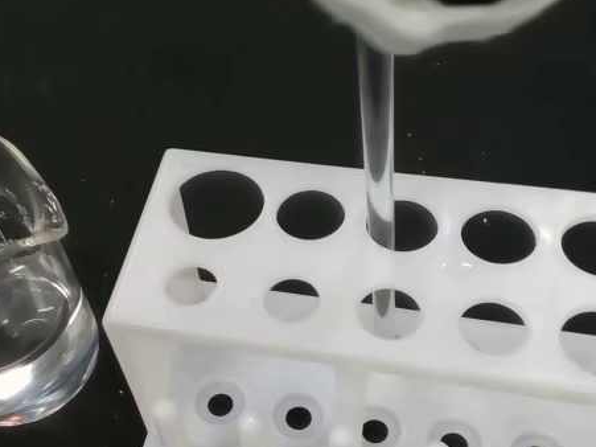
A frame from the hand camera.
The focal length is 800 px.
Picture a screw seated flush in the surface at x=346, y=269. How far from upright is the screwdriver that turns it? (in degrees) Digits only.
0
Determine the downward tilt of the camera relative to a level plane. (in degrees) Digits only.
52
